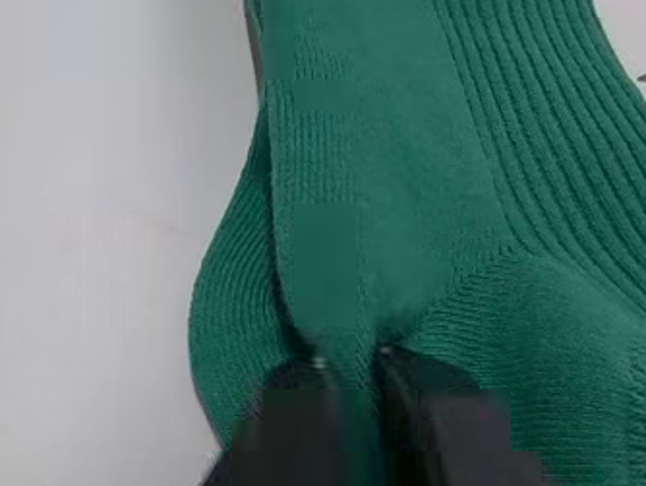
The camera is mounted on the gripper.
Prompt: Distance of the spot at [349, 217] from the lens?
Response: 0.113 meters

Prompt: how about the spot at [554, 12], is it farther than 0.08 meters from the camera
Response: yes

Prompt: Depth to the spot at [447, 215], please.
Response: 0.122 meters

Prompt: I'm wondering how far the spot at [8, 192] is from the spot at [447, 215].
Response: 0.072 meters

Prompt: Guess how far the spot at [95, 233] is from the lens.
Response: 0.122 meters

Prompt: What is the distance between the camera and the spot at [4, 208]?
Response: 0.123 meters

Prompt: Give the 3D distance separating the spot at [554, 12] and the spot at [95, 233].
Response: 0.095 meters

